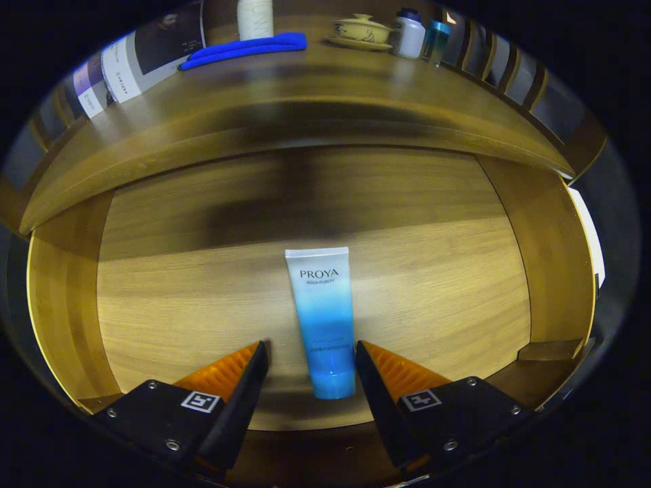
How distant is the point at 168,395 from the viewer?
5.5cm

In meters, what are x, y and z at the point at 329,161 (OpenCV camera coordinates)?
(0.005, -0.090, 0.199)

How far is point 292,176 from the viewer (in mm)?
190

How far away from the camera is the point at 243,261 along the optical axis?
0.163m

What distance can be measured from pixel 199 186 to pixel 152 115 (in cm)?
11.2

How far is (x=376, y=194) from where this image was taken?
19.1cm

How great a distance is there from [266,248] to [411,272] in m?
0.117

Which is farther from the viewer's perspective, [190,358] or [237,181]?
[237,181]

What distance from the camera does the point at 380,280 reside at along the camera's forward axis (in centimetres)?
16.6

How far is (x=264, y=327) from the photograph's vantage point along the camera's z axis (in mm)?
149

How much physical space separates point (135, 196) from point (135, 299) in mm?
131

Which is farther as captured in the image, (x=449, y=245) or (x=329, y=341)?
(x=449, y=245)

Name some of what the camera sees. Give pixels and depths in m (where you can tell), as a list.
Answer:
- blue cloth (246, 49)
- wooden countertop (304, 88): 0.083 m
- pale cylinder (255, 18)
- saucer (358, 45)
- white bottle (409, 34)
- wooden drawer (66, 299)

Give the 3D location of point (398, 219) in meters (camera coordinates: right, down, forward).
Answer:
(0.063, -0.024, 0.184)

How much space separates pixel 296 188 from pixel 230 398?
18.1 centimetres

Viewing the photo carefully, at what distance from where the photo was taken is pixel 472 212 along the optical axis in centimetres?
19.5

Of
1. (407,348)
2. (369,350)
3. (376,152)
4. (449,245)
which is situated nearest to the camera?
(369,350)

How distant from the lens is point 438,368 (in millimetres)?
145
